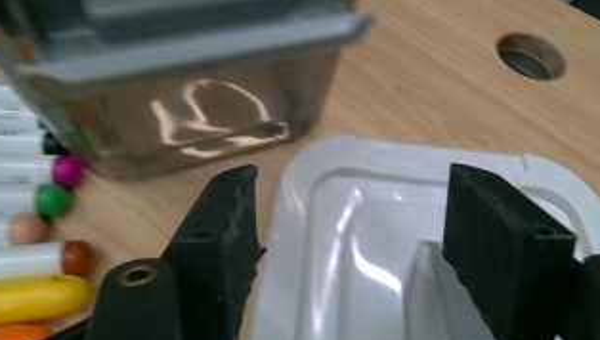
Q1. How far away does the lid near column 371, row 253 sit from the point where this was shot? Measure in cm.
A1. It's 19.1 centimeters away.

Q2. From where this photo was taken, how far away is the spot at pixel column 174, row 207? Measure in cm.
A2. The depth is 20.1 centimeters.

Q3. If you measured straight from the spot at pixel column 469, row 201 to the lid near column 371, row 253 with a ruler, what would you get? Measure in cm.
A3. Roughly 10.7 centimeters in a straight line.

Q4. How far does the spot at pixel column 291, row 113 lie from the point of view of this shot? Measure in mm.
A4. About 199 millimeters.

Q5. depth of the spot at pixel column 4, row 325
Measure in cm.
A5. It's roughly 15.9 centimeters from the lens.

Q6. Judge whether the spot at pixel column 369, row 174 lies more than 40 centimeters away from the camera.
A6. No.

